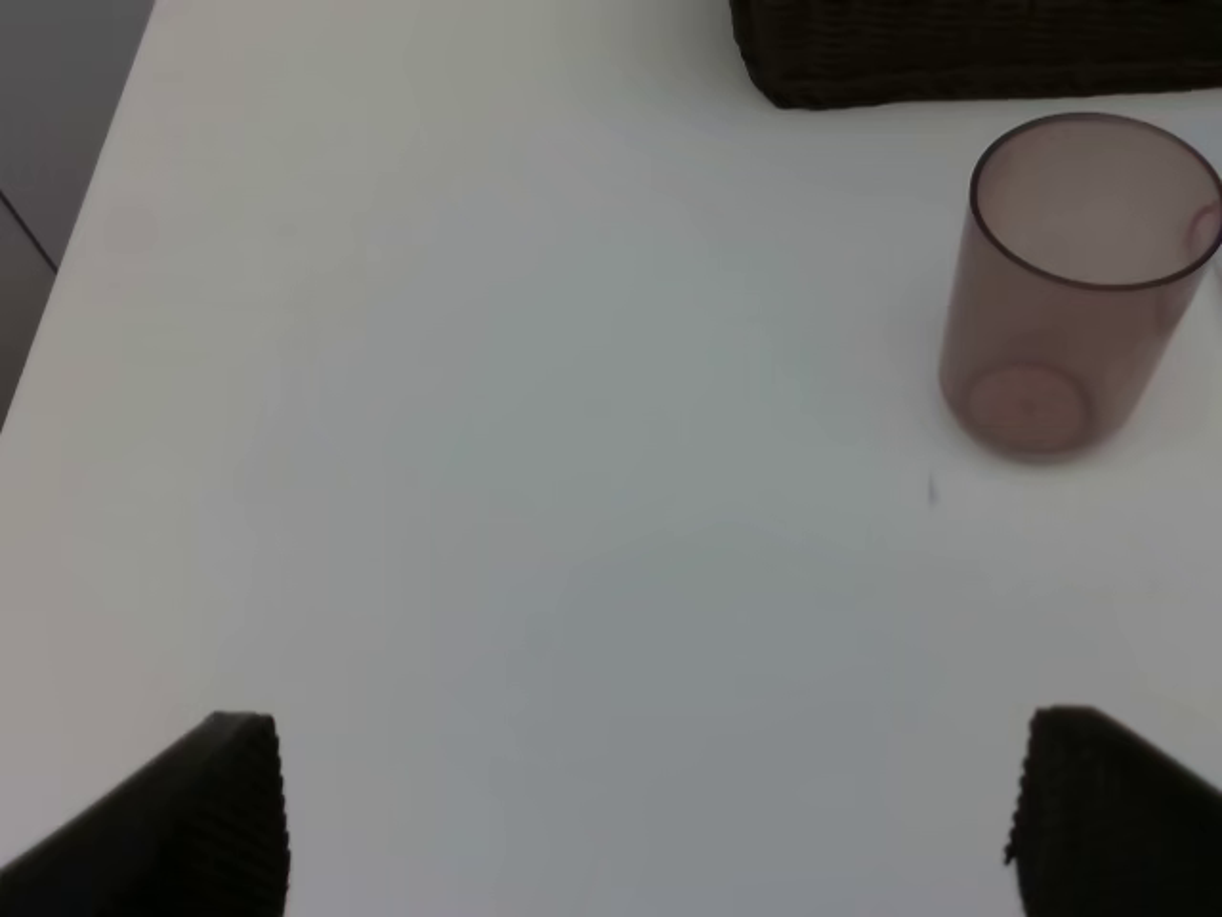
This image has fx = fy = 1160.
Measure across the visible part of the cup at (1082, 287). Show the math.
Actual size ≈ 10.9 cm
Endpoints: (1052, 461), (1113, 114)
Size in the image = √((1113 − 1052)² + (461 − 114)²) = 352 px
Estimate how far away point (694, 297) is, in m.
0.442
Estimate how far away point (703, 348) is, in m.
0.428
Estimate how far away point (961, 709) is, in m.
0.349
